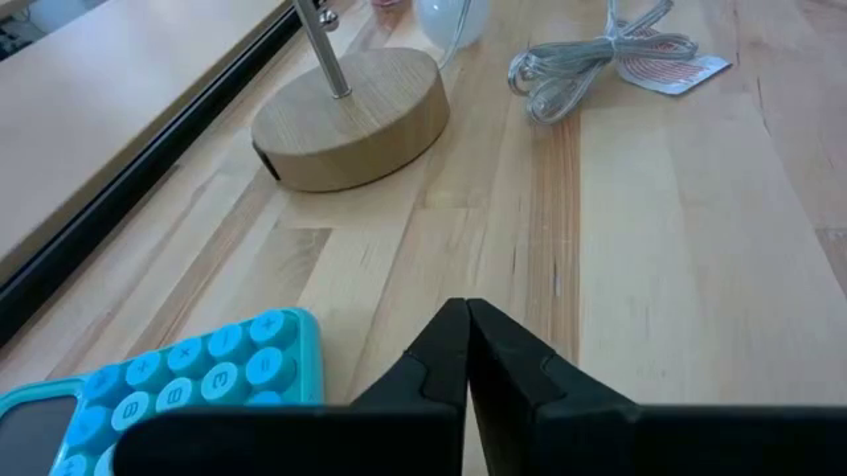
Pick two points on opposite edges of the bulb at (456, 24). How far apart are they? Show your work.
Real size ~ 5.6 cm
Edge pixels: (420, 24), (485, 24)
Size in pixels = 485 - 420 = 65 px
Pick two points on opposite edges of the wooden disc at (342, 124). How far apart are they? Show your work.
Real size ~ 12.4 cm
Edge pixels: (262, 158), (441, 84)
Size in pixels = sqrt((441 - 262)**2 + (158 - 84)**2) = 194 px
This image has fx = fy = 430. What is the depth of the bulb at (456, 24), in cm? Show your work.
Distance = focal length * real size / size in pixels = 430 * 5.6 / 65 = 37.0 cm
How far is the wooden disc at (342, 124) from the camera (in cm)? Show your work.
Distance = focal length * real size / size in pixels = 430 * 12.4 / 194 = 27.5 cm
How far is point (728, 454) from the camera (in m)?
0.036
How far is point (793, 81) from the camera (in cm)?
23.5
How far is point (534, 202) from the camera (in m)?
0.224
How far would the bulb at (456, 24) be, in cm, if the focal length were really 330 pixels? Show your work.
Distance = focal length * real size / size in pixels = 330 * 5.6 / 65 = 28.4 cm
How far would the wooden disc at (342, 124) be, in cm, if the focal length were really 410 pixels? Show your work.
Distance = focal length * real size / size in pixels = 410 * 12.4 / 194 = 26.2 cm
